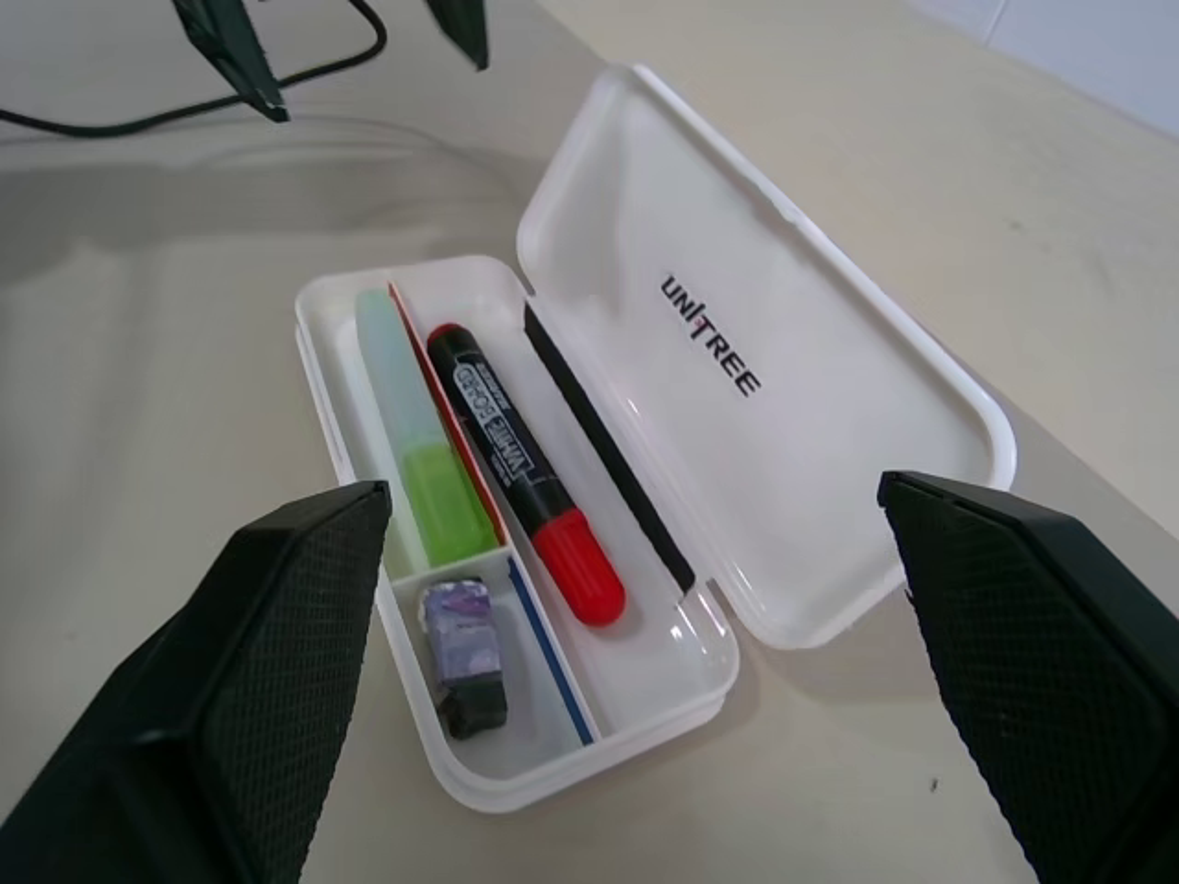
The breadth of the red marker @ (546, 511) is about 0.016 m.
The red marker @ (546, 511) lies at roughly 0.213 m from the camera.
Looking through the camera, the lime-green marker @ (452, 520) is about 0.202 m away.
